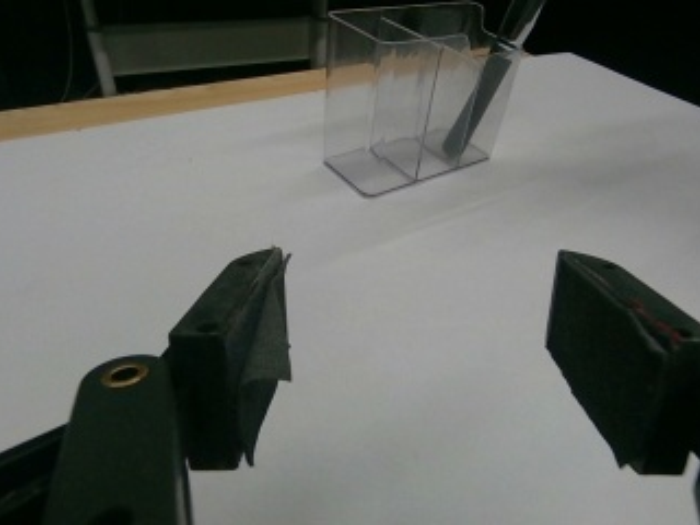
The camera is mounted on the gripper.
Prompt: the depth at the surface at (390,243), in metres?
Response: Approx. 0.285 metres.

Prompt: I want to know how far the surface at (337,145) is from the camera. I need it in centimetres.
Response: Approx. 32.5 centimetres.

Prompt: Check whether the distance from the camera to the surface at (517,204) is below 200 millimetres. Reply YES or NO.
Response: NO.

